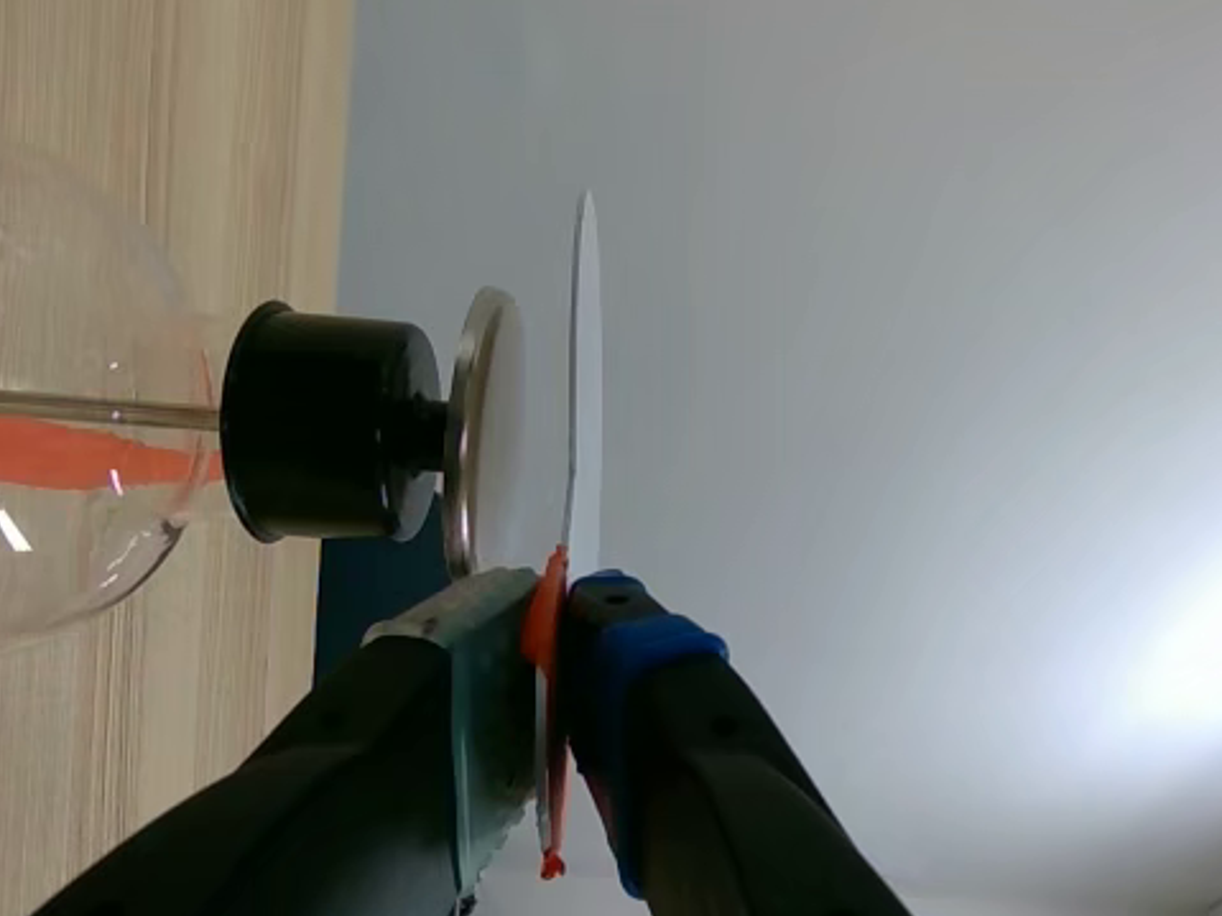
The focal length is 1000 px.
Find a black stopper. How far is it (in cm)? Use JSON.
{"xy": [327, 414], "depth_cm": 14.7}
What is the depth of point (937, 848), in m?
2.458
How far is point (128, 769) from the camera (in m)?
0.350
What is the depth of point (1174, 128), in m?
0.978
